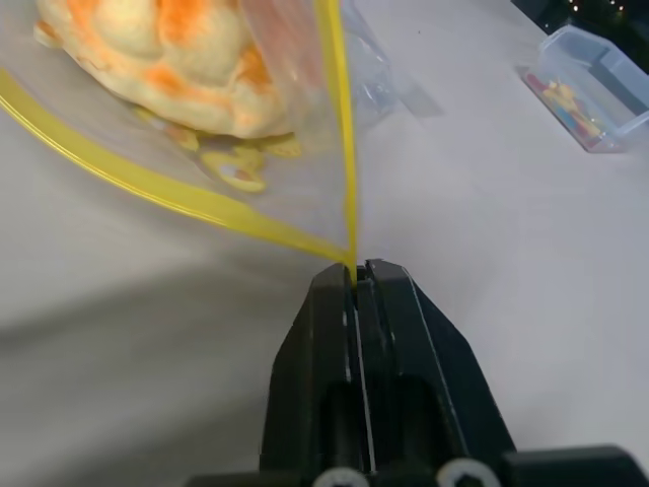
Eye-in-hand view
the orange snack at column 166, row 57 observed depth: 4.3 inches.
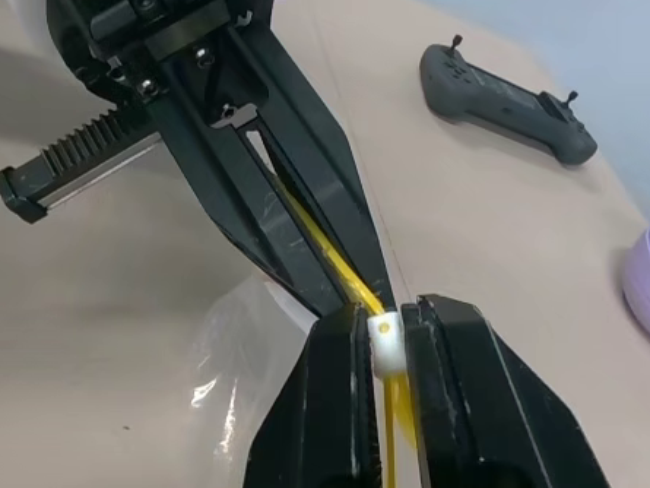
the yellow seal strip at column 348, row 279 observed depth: 4.5 inches.
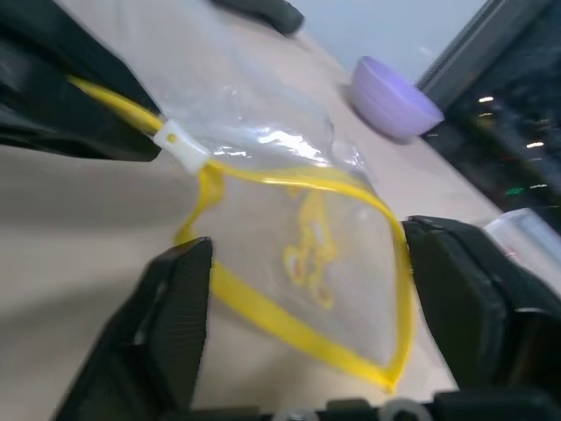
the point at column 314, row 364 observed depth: 5.6 inches.
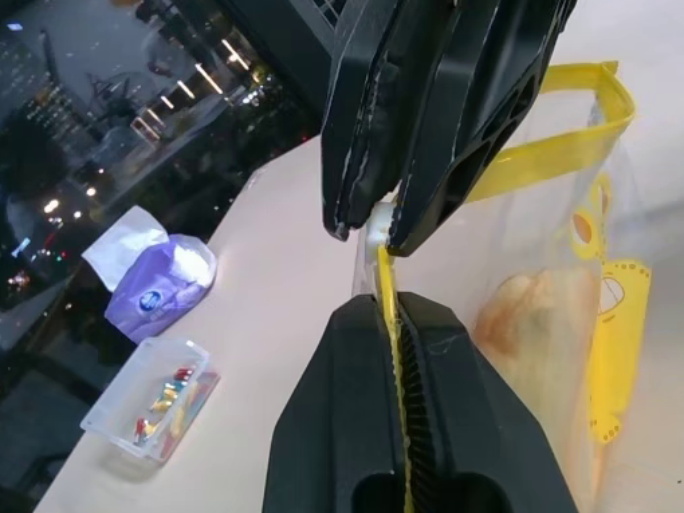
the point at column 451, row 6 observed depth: 4.2 inches.
